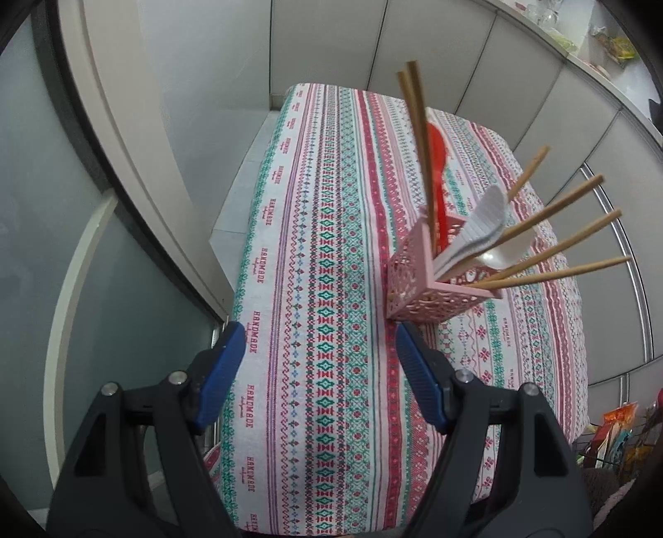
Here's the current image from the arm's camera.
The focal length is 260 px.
how much further is the spot at <192, 245> than the spot at <248, 443> from the cam
Answer in centimeters.
Answer: approx. 10.4 centimetres
What is the true 3D distance from the spot at <209, 395> to the spot at <261, 102> in centimeters?
Answer: approx. 88.8 centimetres
Work out how far the spot at <254, 112> is from the camera's viewpoint. Answer in centimeters.
Answer: approx. 68.4 centimetres
What's the depth of the spot at <414, 147> in this frame in centimeters?
Answer: approx. 39.3 centimetres
